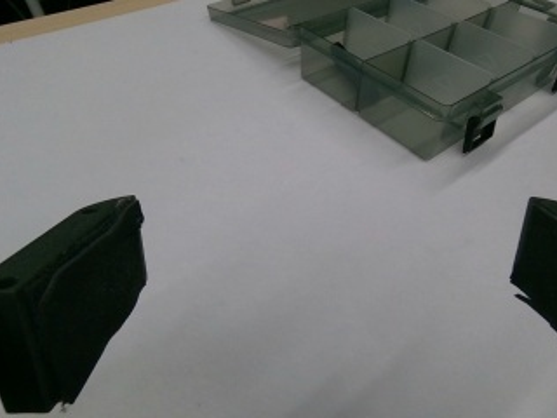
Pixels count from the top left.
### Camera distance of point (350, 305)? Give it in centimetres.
17 centimetres

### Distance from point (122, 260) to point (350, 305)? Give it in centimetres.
11 centimetres

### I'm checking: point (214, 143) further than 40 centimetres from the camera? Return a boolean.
false

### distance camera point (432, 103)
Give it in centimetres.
20 centimetres

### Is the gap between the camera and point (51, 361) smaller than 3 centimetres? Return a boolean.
false

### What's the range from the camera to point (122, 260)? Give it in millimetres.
83 millimetres

